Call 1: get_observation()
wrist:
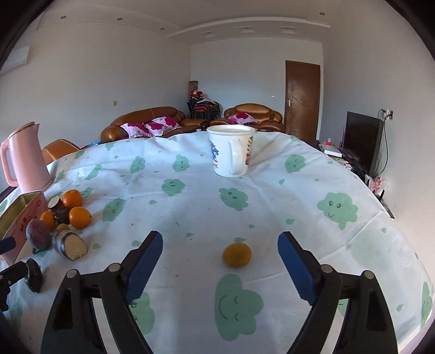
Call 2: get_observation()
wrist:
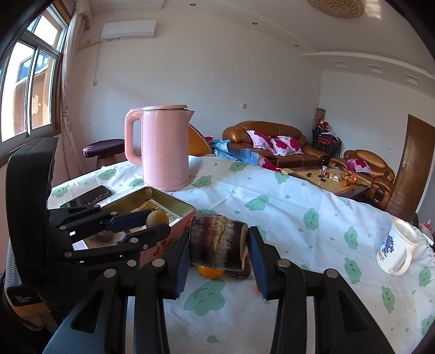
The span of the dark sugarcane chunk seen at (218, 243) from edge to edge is 3.6 cm.
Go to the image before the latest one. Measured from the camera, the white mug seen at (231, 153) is 31.1 cm away.
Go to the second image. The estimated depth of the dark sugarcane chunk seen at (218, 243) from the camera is 9.9 cm.
